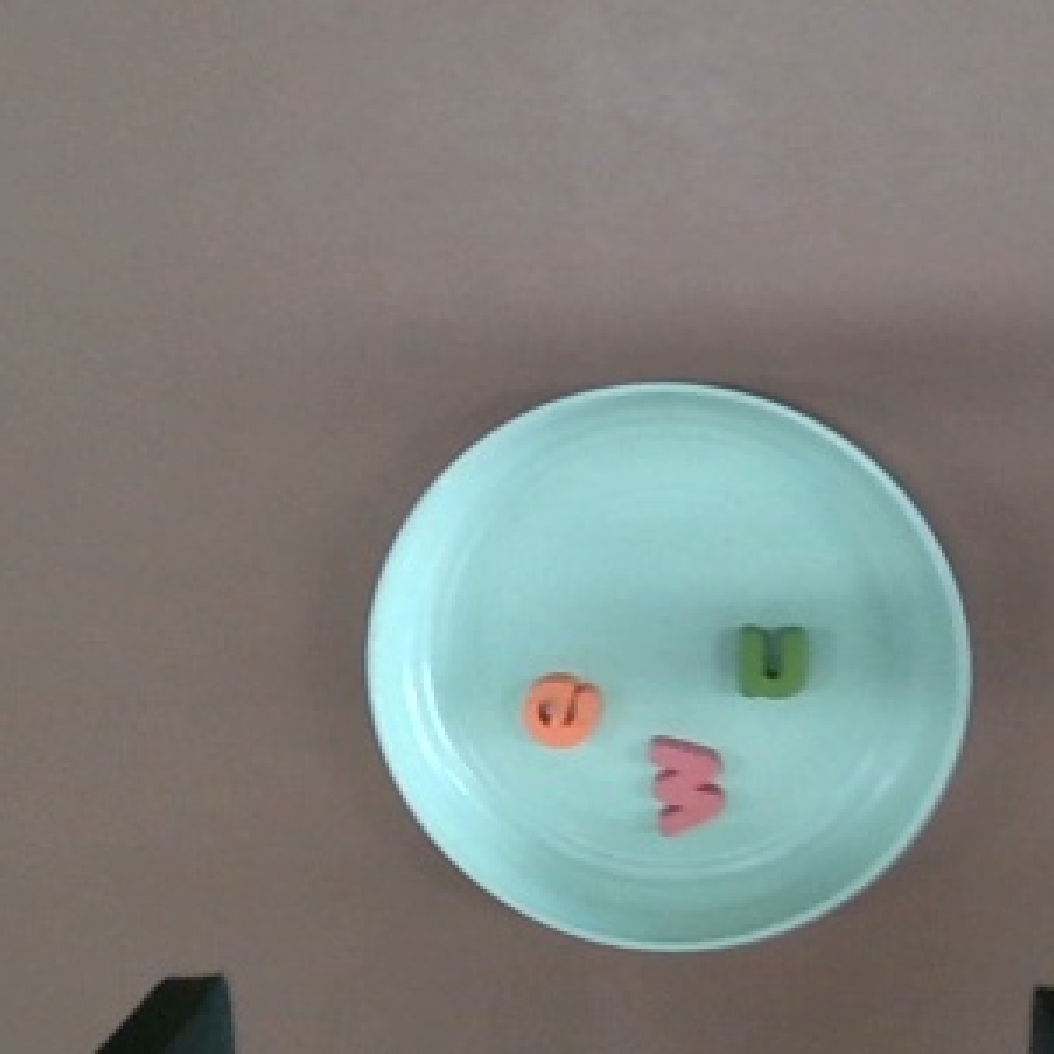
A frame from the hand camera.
Judging by the image, how wide do you think the blue plate is? In meters, please. Answer in JSON. -> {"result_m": 0.197}
Find the depth of the blue plate. In meters, please. Answer in JSON. -> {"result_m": 0.461}
